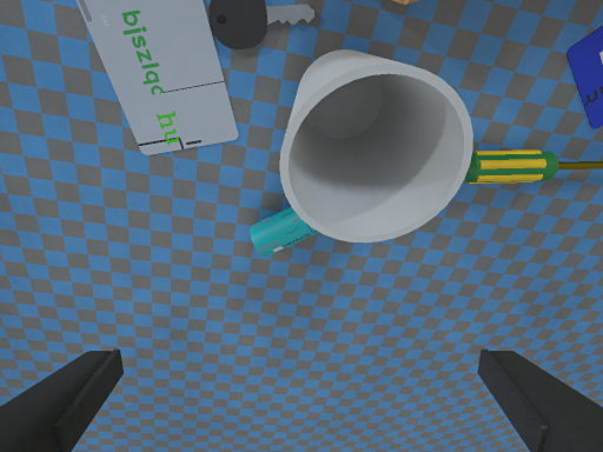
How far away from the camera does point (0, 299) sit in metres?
0.26

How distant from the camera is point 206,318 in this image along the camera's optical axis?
0.936 ft

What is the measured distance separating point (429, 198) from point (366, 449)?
0.37 meters

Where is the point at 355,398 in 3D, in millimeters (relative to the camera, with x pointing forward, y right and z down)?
(359, 50, 162)

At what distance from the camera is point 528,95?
0.20 metres

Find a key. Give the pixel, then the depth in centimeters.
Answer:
(251, 20), 17.3 centimeters

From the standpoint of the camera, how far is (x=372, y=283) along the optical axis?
275 mm

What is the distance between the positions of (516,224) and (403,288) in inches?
3.43

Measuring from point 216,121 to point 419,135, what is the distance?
0.341ft

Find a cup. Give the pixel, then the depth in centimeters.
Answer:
(372, 147), 19.1 centimeters

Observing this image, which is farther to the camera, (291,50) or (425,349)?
(425,349)

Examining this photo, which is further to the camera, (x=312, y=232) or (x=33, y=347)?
(x=33, y=347)

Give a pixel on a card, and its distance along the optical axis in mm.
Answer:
(163, 71), 185 mm

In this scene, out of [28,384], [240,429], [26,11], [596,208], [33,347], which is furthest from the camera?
[240,429]

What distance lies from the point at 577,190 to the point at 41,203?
1.069 feet

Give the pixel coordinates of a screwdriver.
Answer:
(519, 166)

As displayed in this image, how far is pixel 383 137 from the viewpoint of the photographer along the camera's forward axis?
189mm

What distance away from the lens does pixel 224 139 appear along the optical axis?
0.676ft

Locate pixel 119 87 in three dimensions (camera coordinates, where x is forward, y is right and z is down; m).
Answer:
(0.188, -0.090, -0.068)

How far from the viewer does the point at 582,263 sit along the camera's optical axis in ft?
0.91

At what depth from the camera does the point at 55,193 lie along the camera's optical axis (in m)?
0.22
